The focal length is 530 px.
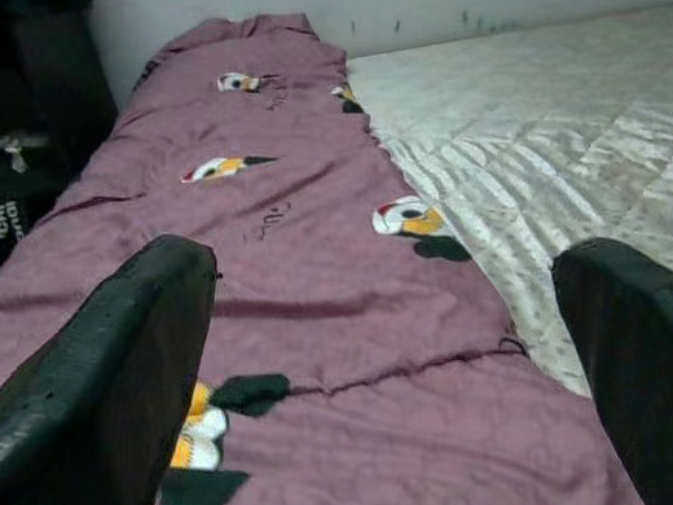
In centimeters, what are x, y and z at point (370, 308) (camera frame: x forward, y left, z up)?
(42.6, -2.8, -4.5)

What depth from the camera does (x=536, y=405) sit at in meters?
0.31

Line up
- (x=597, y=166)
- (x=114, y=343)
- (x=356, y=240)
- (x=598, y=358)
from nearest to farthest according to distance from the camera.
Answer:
(x=114, y=343) → (x=598, y=358) → (x=356, y=240) → (x=597, y=166)

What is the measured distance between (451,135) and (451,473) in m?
0.62

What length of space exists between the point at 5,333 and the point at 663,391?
55.0cm

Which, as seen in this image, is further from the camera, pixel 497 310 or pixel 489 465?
pixel 497 310

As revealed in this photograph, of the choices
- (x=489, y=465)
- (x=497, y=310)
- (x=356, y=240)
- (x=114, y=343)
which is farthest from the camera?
(x=356, y=240)

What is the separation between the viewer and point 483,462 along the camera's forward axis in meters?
0.28

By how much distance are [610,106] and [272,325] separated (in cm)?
67.1

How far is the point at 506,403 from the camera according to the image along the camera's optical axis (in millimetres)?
313

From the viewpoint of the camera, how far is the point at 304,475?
11.21 inches

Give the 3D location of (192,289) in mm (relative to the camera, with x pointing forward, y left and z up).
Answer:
(91, 25, -6)

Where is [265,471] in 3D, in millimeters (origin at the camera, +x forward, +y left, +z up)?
(298, 39, -121)

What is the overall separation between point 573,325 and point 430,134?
2.499ft

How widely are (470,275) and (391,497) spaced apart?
0.763ft

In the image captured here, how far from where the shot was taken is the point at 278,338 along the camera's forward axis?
417 mm

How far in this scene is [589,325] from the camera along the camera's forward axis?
9.1 centimetres

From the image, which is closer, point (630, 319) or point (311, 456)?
point (630, 319)

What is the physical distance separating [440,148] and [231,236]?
0.36m

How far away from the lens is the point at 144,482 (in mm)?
72

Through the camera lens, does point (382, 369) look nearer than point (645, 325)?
No

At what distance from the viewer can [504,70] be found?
107.6 cm

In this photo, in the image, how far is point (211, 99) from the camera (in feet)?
3.61
